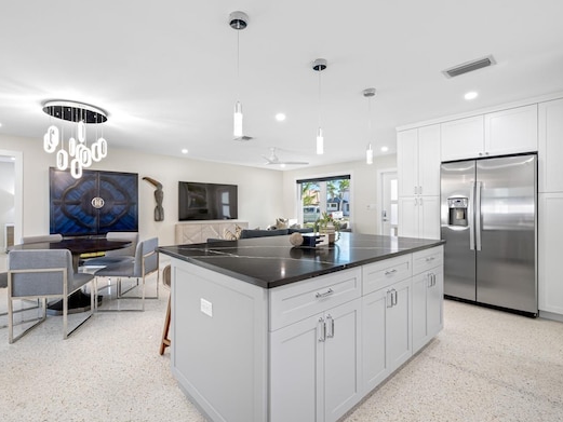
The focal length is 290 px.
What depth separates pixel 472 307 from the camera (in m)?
3.75

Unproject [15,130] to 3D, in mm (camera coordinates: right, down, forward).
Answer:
(-4121, -1254, 4316)

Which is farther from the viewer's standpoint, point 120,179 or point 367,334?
point 120,179

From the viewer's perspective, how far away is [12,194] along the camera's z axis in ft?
25.1

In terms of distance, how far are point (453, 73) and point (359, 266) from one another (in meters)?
2.21

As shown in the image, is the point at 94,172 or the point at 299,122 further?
the point at 94,172

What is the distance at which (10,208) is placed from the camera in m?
7.68

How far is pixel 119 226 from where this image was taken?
225 inches

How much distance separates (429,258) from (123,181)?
5606 mm

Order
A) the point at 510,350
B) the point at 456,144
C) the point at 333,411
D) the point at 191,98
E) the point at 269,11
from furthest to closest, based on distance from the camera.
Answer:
the point at 456,144, the point at 191,98, the point at 510,350, the point at 269,11, the point at 333,411

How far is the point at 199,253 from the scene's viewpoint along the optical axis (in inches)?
75.5

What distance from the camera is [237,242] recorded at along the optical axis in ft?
8.64

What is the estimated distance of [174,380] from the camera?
80.1 inches

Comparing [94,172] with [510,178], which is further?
[94,172]

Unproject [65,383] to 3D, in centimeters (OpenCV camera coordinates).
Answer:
(-150, 120, 195)

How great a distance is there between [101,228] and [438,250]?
5610 millimetres

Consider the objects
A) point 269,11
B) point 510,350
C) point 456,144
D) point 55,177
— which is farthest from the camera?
point 55,177

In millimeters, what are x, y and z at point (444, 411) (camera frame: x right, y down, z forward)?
(976, 1211, 1822)

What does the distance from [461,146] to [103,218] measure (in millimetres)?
6059

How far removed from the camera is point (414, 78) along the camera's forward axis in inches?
114

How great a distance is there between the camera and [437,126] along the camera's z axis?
4095 mm

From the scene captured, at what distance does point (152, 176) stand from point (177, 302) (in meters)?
5.27

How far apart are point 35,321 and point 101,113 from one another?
98.0 inches
